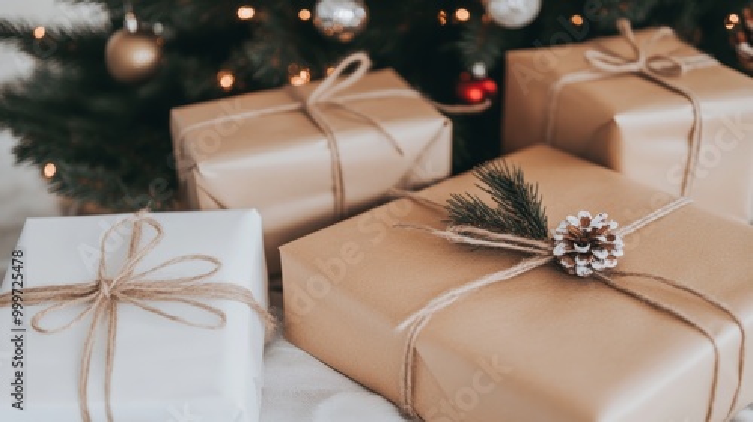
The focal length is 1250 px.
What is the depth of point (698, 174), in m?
0.819
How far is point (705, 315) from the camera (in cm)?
66.2
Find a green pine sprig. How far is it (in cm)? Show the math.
Pixel: (506, 202)
Edges: (452, 195), (545, 214)
Size in pixels = sqrt((545 - 452)**2 + (214 - 195)**2) = 95 px
Physical size ~ 5.5 cm
Distance = focal length * physical size / size in pixels = 1250 * 5.5 / 95 = 72.4 cm
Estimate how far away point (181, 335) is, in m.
0.664
